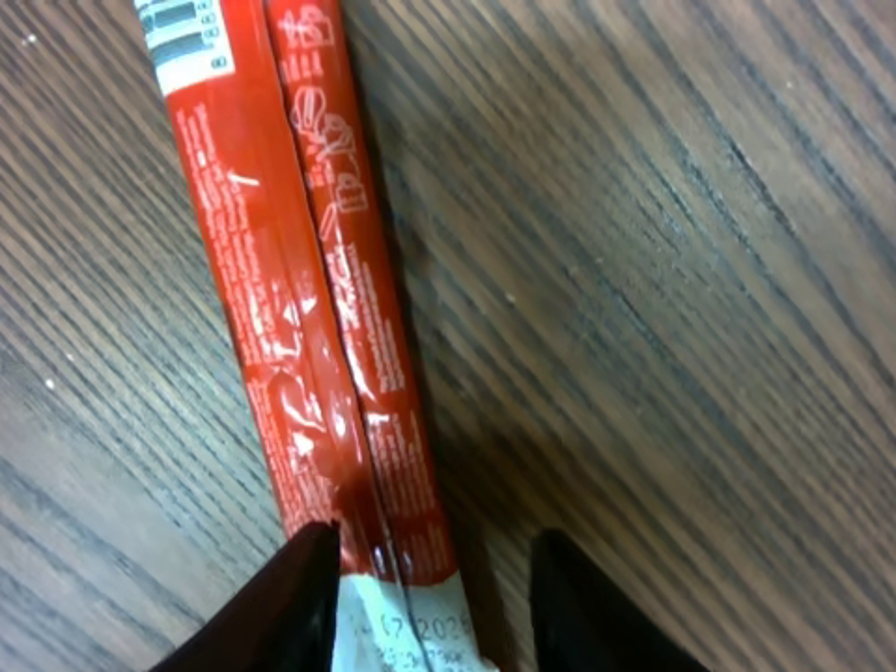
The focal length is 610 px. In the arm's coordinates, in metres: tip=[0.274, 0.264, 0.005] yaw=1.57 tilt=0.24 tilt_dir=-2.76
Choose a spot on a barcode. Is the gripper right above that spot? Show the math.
Barcode: at (176, 58)
Spot straight below the gripper: (438, 549)
Offset right in the picture ≈ -0.039 m
Offset up in the picture ≈ 0.074 m
Picture right, in the arm's axes = (cos(yaw), sin(yaw)) = (cos(1.57), sin(1.57)) = (0.001, 1.000)
Picture up, in the arm's axes = (-sin(yaw), cos(yaw)) = (-1.000, 0.001)
Move = offset right · picture right + offset up · picture up = -0.039 · (0.001, 1.000) + 0.074 · (-1.000, 0.001) = (-0.074, -0.039) m
New position = tip + move = (0.274, 0.264) + (-0.074, -0.039) = (0.200, 0.225) m
Distance to move = √((-0.074)² + (-0.039)²) = 0.084 m
Lined up (within 0.02 m)? 0.084 ≥ 0.02, so no
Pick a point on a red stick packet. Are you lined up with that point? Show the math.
Red stick packet: at (297, 251)
Spot straight below the gripper: (438, 549)
Offset right in the picture ≈ -0.021 m
Offset up in the picture ≈ 0.047 m
Picture right, in the arm's axes = (cos(yaw), sin(yaw)) = (cos(1.57), sin(1.57)) = (0.001, 1.000)
Picture up, in the arm's axes = (-sin(yaw), cos(yaw)) = (-1.000, 0.001)
Move = offset right · picture right + offset up · picture up = -0.021 · (0.001, 1.000) + 0.047 · (-1.000, 0.001) = (-0.047, -0.021) m
New position = tip + move = (0.274, 0.264) + (-0.047, -0.021) = (0.227, 0.243) m
Distance to move = √((-0.047)² + (-0.021)²) = 0.051 m
Lined up (within 0.02 m)? 0.051 ≥ 0.02, so no
